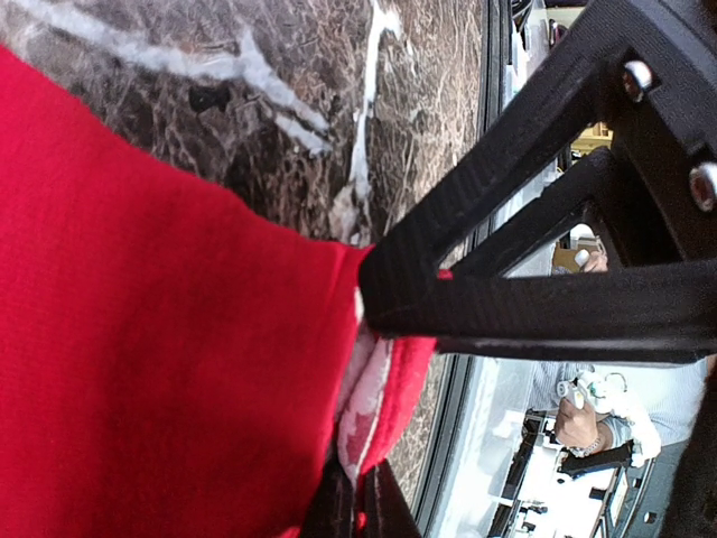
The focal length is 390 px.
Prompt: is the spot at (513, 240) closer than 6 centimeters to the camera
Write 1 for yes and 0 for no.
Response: 0

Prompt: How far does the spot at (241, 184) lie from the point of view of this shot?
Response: 6.5 centimeters

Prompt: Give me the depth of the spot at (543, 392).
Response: 82.7 centimeters

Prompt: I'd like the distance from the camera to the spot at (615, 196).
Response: 8.6 centimeters

